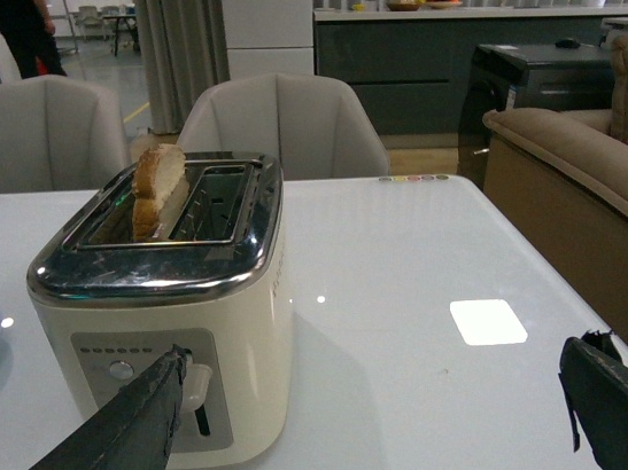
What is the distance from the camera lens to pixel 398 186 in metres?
0.856

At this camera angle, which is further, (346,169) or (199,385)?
(346,169)

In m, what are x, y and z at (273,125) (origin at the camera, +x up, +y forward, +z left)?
(0.257, 1.083, 0.094)

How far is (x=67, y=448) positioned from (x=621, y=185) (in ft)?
4.266

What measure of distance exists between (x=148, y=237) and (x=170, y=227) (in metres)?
0.029

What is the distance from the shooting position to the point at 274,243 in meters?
0.309

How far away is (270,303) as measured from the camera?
29.9 cm

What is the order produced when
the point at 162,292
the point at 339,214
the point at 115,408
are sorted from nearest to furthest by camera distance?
the point at 115,408, the point at 162,292, the point at 339,214

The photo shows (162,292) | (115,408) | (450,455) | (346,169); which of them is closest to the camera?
(115,408)

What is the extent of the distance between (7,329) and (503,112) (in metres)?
1.699

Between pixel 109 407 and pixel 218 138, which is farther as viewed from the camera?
pixel 218 138

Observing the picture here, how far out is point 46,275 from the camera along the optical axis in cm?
26.5

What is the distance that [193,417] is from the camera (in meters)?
0.298

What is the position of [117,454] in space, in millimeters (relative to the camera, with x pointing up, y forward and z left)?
(-35, 71, 31)

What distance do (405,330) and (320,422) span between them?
0.156 m

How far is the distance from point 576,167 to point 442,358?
3.384ft

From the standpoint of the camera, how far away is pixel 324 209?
781mm

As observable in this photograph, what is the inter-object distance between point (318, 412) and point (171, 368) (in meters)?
0.344

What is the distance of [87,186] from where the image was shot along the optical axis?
3.484ft

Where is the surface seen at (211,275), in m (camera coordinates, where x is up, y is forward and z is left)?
(-0.024, 0.262, 0.059)

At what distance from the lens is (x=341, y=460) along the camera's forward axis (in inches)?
14.37

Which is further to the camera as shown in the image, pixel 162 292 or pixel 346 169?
pixel 346 169

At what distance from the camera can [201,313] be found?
0.259 m
